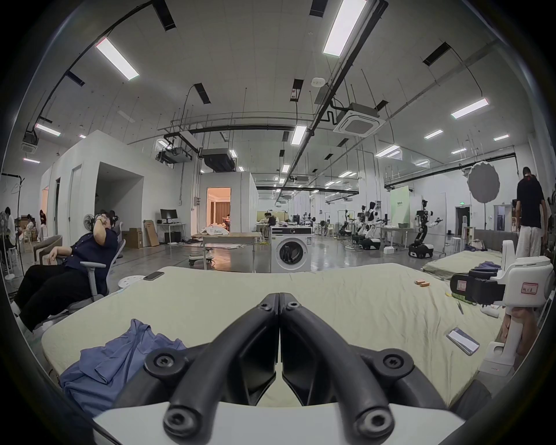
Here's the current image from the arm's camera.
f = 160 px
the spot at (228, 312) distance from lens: 69.8 centimetres
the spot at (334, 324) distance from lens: 60.8 centimetres
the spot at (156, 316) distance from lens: 50.0 centimetres
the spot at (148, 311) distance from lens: 51.9 centimetres
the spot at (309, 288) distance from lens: 106.4 centimetres
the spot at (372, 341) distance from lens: 44.7 centimetres
